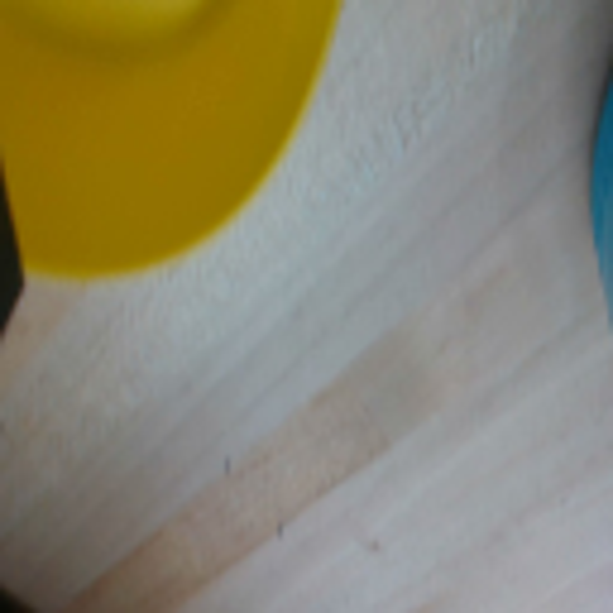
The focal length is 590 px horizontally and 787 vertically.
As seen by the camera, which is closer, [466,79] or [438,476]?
[466,79]

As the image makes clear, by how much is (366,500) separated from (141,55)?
16.0 centimetres

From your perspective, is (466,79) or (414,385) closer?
(466,79)

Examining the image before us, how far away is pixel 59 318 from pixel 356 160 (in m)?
0.108

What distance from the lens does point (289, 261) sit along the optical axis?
0.625ft

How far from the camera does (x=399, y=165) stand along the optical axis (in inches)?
6.86

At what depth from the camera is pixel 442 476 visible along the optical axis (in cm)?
23.9

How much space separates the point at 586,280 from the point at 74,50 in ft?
0.525

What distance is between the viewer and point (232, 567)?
267mm

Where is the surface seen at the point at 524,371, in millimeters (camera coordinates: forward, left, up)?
(212, -77, -18)

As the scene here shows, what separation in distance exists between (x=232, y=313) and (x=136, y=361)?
39mm

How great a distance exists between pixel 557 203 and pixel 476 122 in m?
0.034

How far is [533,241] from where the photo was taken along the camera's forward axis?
18.6 cm

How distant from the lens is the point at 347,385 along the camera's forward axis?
0.216 meters

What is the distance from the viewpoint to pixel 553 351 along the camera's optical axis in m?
0.208

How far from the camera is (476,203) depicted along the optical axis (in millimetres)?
180

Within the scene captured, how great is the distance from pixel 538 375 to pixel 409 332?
0.050 metres

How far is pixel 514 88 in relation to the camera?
0.163 metres

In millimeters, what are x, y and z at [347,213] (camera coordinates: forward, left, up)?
(182, -12, 21)

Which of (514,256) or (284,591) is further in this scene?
(284,591)

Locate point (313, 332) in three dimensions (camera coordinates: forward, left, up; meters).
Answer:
(0.204, -0.002, -0.007)
